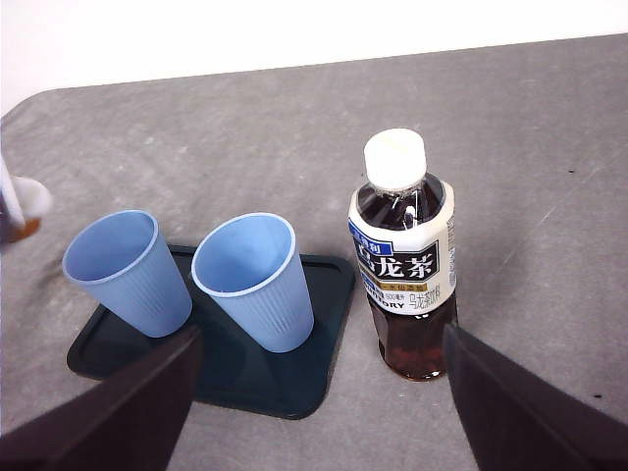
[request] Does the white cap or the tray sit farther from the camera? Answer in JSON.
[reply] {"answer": "tray"}
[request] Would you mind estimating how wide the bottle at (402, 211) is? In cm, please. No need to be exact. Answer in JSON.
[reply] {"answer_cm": 6}
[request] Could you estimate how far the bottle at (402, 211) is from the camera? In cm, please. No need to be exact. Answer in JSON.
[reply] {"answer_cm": 23}
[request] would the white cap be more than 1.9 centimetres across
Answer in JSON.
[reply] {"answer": true}
